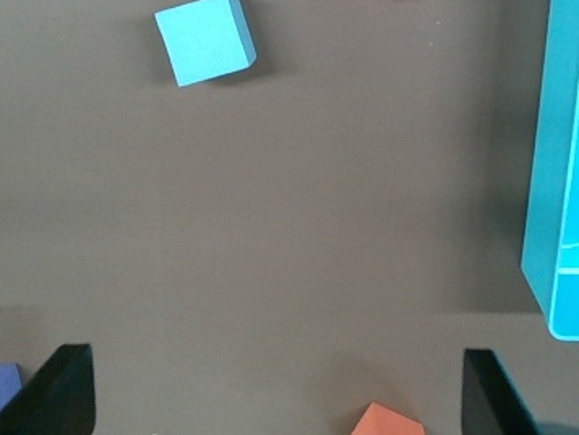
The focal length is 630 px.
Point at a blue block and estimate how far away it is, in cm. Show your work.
Position in the image: (208, 38)
Edges: (196, 2), (217, 75)
Size in the image = √((217 - 196)² + (75 - 2)²) = 76 px
Real size ≈ 5.8 cm
Distance from the camera = focal length × real size / size in the image = 630 × 5.8 / 76 = 48.1 cm
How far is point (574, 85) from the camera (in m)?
0.475
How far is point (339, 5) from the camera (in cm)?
54.3
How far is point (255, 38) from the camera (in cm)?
54.9
